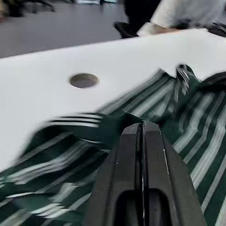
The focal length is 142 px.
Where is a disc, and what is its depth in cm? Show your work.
Position in the image: (84, 80)
Edge pixels: (69, 80), (98, 80)
Span in the image = 98 - 69 = 29 px
True span ≈ 6.3 cm
Depth = focal length × true span / span in the image = 142 × 6.3 / 29 = 30.8 cm
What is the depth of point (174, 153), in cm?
6.4
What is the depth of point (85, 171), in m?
0.168
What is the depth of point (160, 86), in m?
0.320
